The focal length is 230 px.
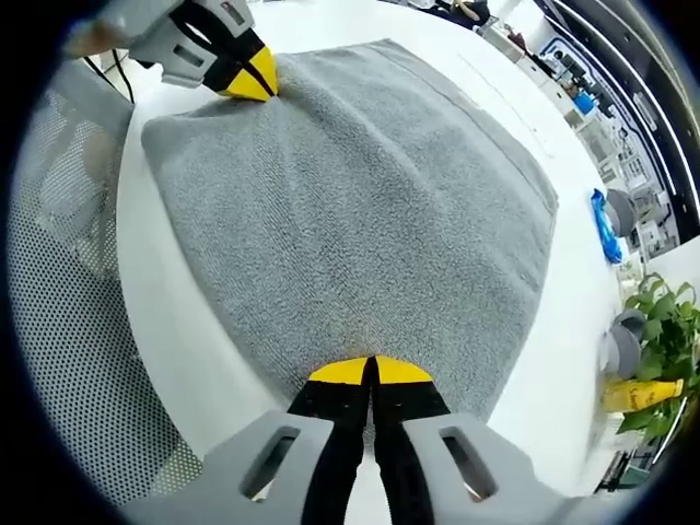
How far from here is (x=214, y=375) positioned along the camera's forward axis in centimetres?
9.4

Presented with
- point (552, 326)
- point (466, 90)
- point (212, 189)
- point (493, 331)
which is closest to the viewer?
point (212, 189)

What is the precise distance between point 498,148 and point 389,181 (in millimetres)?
173

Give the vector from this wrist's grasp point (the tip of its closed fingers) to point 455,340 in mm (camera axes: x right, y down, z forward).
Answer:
(48, 0, 5)

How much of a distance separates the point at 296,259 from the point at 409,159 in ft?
0.358

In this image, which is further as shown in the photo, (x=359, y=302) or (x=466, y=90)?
(x=466, y=90)

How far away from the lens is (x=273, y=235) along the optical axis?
12.1cm

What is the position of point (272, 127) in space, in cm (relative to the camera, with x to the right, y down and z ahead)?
(-6.5, -9.2, 14.0)

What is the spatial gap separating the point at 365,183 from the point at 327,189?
0.084 ft

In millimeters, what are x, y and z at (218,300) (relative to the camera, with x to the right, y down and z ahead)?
(-77, 25, 104)

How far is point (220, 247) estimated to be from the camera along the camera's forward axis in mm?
110

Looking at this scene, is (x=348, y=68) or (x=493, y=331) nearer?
(x=493, y=331)

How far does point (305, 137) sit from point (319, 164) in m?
0.027

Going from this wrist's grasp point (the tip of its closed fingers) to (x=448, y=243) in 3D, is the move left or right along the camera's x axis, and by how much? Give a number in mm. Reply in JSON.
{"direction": "right", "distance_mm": 46}

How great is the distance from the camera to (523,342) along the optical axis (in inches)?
5.83

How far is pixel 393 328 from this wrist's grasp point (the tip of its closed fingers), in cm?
1.5

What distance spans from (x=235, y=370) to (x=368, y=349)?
0.244ft

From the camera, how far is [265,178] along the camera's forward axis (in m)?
0.128

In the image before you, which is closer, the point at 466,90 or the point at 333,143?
the point at 333,143

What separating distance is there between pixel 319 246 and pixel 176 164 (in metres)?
0.125

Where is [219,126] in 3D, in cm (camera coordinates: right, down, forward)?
(-11.0, -9.8, 13.2)

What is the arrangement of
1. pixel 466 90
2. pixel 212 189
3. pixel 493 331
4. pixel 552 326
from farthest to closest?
1. pixel 466 90
2. pixel 552 326
3. pixel 493 331
4. pixel 212 189

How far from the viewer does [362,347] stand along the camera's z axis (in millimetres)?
118

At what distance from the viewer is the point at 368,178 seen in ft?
0.479

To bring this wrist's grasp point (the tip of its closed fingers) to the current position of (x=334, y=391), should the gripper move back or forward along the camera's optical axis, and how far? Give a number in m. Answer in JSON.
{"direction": "back", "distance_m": 0.053}

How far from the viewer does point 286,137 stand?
141 millimetres

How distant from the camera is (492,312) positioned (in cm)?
14.4
